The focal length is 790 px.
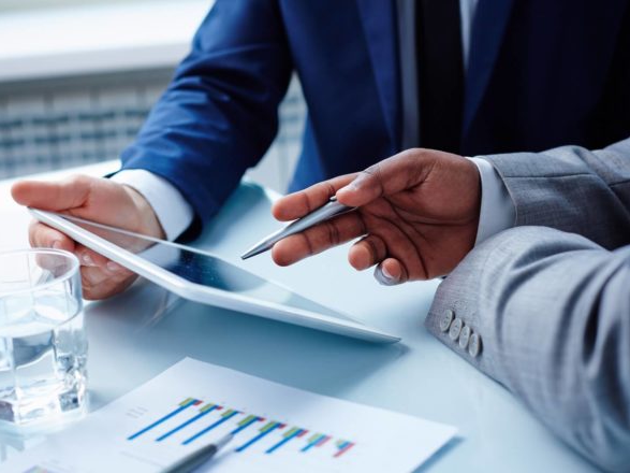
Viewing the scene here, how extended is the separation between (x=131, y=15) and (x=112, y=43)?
0.33 meters

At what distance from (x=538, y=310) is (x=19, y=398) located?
39cm

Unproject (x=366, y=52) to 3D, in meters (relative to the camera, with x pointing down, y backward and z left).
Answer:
(-0.29, -1.26, -0.08)

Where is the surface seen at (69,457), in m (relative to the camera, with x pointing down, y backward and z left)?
(0.15, -0.54, 0.17)

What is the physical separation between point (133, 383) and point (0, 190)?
0.60 meters

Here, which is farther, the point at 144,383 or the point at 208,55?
the point at 208,55

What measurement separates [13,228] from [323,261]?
0.41 meters

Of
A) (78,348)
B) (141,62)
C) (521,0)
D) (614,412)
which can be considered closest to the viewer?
(614,412)

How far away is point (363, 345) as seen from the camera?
68cm

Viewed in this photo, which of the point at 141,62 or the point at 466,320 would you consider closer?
the point at 466,320

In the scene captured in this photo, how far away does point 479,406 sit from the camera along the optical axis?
584 millimetres

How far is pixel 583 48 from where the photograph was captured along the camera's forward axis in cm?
123

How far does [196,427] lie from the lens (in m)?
0.57

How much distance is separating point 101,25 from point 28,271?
5.14 feet

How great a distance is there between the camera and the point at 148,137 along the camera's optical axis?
1066 millimetres

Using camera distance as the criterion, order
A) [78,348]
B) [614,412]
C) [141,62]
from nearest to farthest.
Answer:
[614,412]
[78,348]
[141,62]

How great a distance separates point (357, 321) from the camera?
68 centimetres

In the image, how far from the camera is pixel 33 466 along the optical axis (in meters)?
0.53

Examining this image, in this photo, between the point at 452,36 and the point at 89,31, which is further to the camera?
the point at 89,31

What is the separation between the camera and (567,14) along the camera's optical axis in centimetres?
121

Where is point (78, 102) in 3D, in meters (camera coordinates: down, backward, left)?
(-0.34, -2.03, 0.61)

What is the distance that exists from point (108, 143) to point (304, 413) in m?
1.66

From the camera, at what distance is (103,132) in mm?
2080
